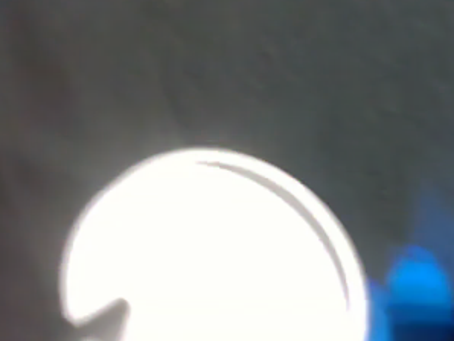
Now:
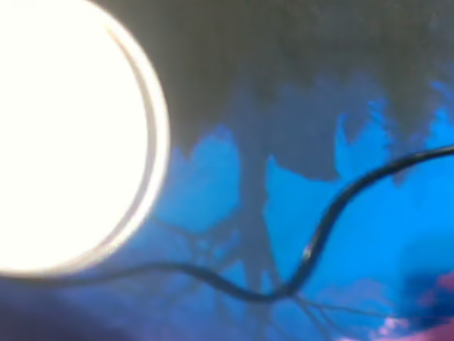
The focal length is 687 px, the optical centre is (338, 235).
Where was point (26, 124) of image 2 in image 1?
[212, 306]
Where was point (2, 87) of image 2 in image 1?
[177, 275]
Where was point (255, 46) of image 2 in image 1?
[426, 146]
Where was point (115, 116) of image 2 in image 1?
[299, 275]
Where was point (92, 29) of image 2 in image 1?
[247, 189]
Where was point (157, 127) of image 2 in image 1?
[344, 267]
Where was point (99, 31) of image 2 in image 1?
[255, 188]
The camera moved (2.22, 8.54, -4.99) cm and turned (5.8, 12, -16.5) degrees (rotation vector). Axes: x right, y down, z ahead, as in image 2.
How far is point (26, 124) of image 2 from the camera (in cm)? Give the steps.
In image 1: (212, 306)
Lens distortion: small
With the camera's turn undone = (212, 306) rotated by (-5.8, -12, 16.5) degrees = (27, 320)
Shift in y = 320 - 124 = 196 px
Pixels from centre = 320 - 235 = 85 px
Depth = (focal length * move down - pixels from centre * move ahead) / shift = (687 * 8.54 - 85 * (-4.99)) / 196 = (5866.98 - (-424.15)) / 196 = 6291.13 / 196 = 32.1 cm
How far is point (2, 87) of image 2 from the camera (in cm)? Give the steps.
In image 1: (177, 275)
Lens distortion: small
With the camera's turn undone = (177, 275) rotated by (-5.8, -12, 16.5) degrees = (-1, 277)
Shift in y = 277 - 87 = 190 px
Pixels from centre = 277 - 235 = 42 px
Depth = (focal length * move down - pixels from centre * move ahead) / shift = (687 * 8.54 - 42 * (-4.99)) / 190 = (5866.98 - (-209.58)) / 190 = 6076.56 / 190 = 32.0 cm
